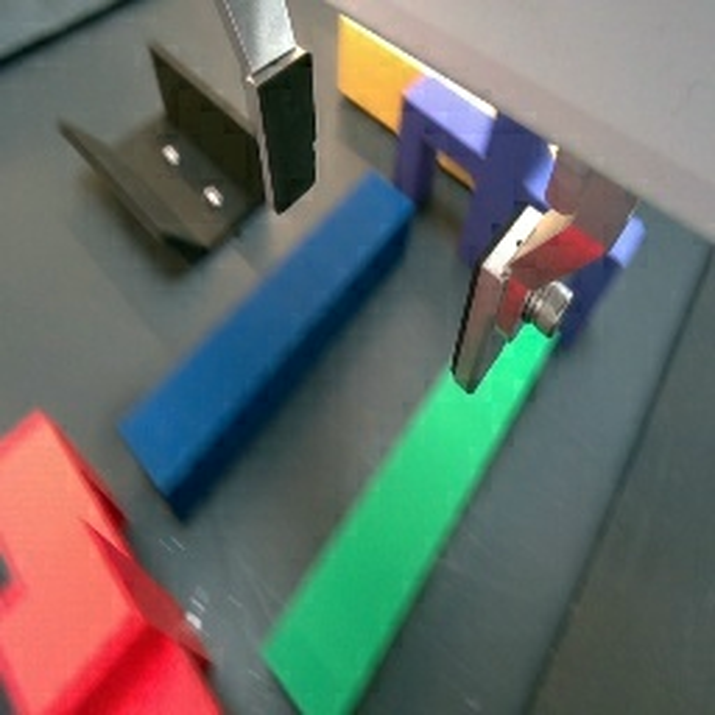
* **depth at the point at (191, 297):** 29.2 centimeters
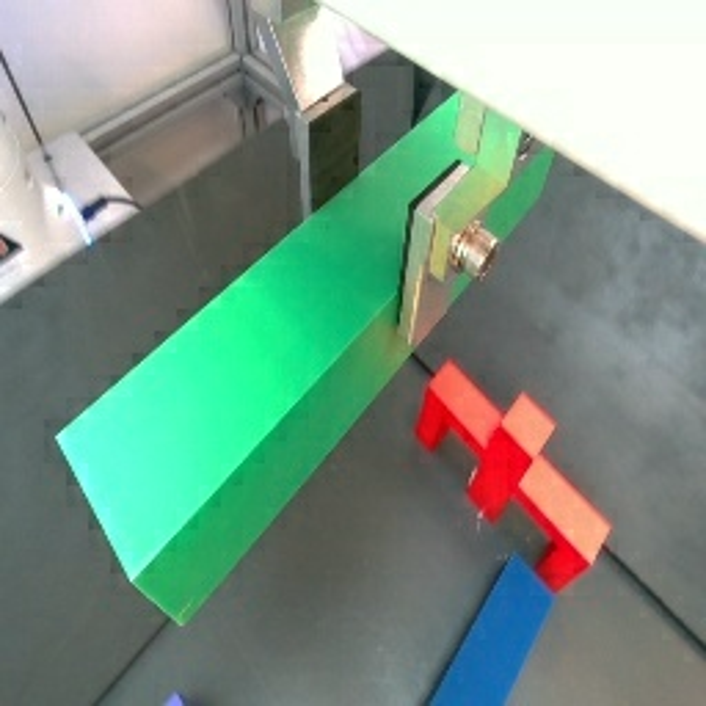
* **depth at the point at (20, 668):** 28.2 centimeters
